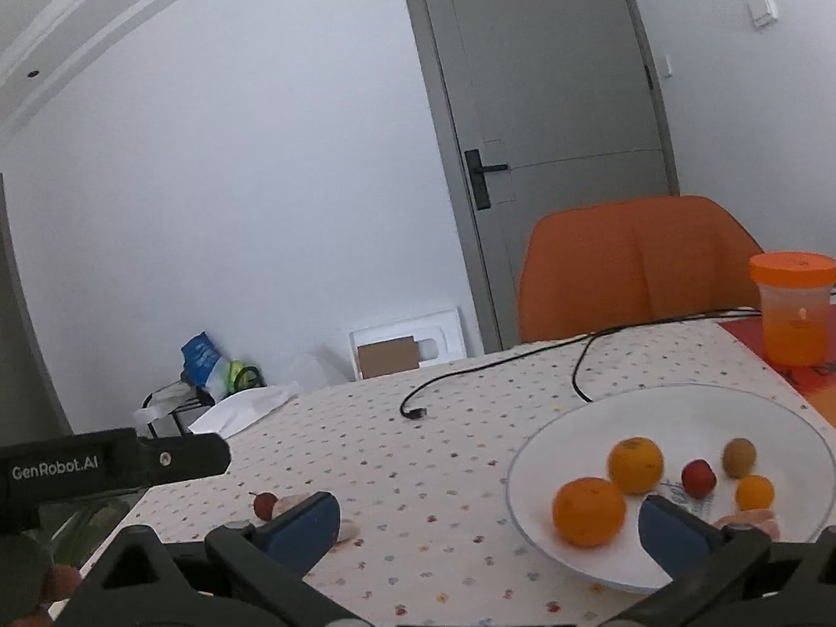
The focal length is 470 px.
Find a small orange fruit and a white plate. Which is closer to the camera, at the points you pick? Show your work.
Small orange fruit: at (590, 507), depth ≈ 24.3 cm
White plate: at (691, 422), depth ≈ 32.5 cm
Compare the depths: 24.3 < 32.5
Closer to the camera: small orange fruit
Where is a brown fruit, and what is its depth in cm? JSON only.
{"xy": [740, 453], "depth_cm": 26.9}
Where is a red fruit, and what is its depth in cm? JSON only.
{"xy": [698, 479], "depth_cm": 26.5}
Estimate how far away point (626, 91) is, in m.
1.47
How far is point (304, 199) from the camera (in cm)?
163.7
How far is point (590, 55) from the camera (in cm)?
141.8
